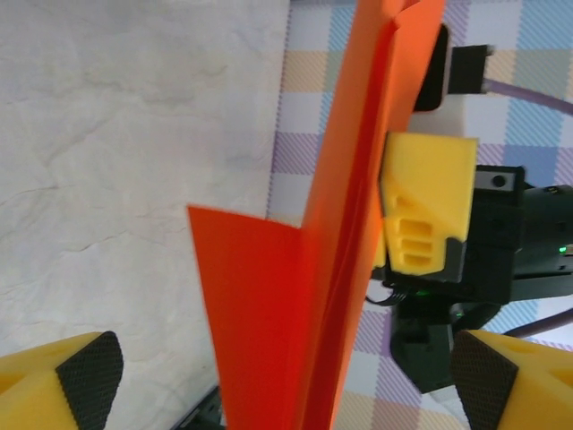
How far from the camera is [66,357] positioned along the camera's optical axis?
74 millimetres

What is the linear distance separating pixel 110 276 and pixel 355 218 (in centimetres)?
26.5

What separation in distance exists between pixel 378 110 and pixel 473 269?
9.4 centimetres

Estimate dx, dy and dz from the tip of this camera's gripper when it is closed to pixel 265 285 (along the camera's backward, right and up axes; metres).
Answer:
(-0.038, -0.007, 0.009)

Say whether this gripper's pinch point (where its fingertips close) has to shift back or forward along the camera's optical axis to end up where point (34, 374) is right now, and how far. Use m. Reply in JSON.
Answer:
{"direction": "back", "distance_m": 0.025}

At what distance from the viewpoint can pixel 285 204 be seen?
29.16 inches

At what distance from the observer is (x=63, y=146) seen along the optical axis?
0.787 ft

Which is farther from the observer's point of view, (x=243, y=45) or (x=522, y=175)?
(x=243, y=45)

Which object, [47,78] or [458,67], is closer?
[458,67]

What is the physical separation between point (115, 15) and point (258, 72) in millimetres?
323

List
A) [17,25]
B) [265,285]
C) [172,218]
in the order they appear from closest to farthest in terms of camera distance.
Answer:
[265,285] < [17,25] < [172,218]

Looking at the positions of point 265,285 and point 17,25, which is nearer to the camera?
point 265,285

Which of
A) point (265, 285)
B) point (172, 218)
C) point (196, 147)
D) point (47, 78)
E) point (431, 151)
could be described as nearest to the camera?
point (431, 151)

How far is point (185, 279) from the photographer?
42.2cm

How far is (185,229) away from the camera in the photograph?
411mm

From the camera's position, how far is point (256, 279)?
0.130 meters

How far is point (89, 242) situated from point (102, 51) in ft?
0.478

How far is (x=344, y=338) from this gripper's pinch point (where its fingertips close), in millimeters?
17

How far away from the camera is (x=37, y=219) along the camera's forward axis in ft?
0.746

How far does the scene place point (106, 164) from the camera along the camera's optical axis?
0.281 meters

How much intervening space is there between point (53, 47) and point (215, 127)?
0.237 metres

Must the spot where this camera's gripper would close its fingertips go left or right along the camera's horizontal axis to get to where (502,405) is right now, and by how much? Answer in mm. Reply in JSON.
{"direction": "right", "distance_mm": 46}

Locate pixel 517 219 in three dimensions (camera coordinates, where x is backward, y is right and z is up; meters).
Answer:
(-0.153, 0.103, -0.002)

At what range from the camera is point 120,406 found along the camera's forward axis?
1.085ft

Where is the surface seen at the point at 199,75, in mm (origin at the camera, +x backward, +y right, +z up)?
(-399, -94, 160)

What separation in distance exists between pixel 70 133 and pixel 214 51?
239mm

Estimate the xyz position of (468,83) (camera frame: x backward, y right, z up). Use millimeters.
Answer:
(-173, 93, 66)
